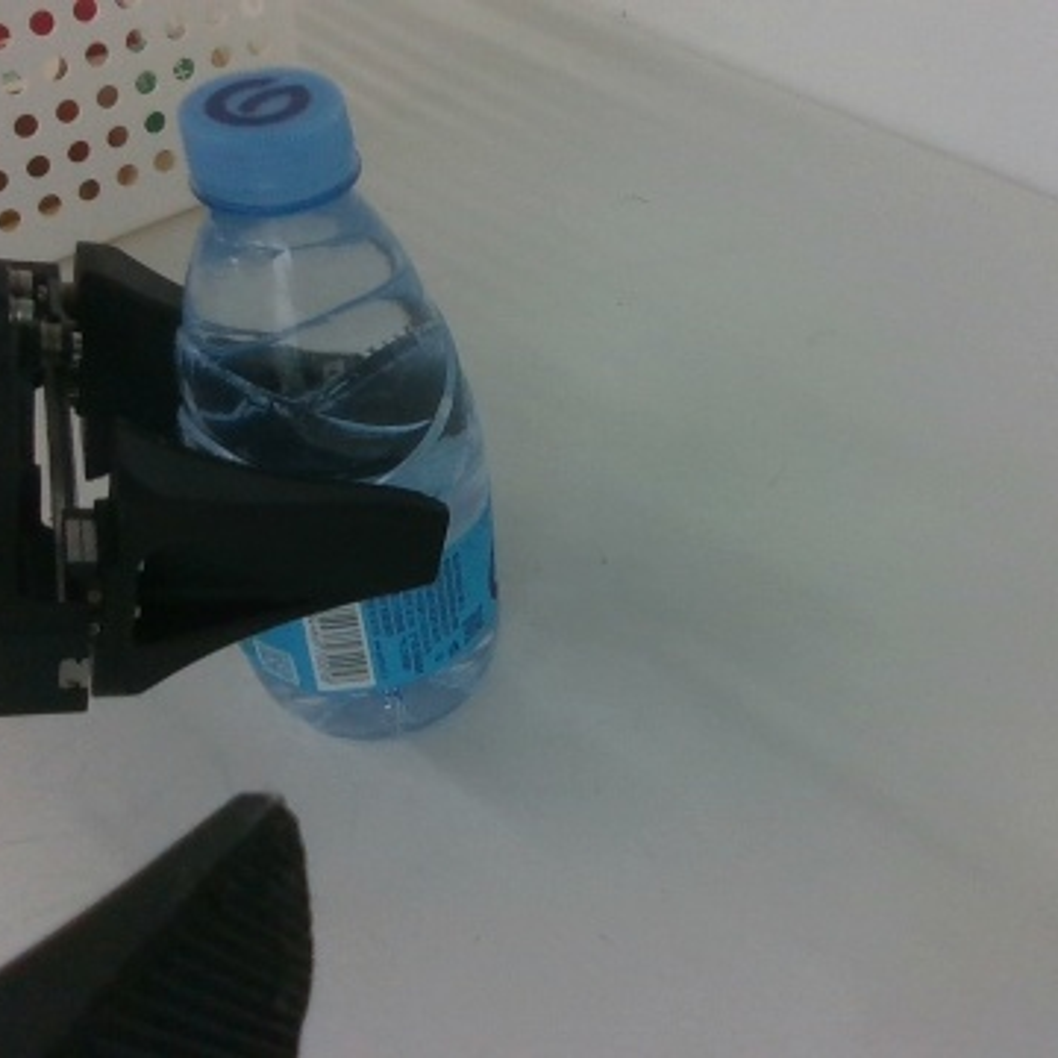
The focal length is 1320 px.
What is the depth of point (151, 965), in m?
0.087
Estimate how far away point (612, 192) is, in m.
0.569
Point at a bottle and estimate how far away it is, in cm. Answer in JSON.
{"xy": [315, 351], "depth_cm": 26.9}
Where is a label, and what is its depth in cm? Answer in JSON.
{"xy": [374, 645], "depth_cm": 31.8}
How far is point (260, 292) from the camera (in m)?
0.261
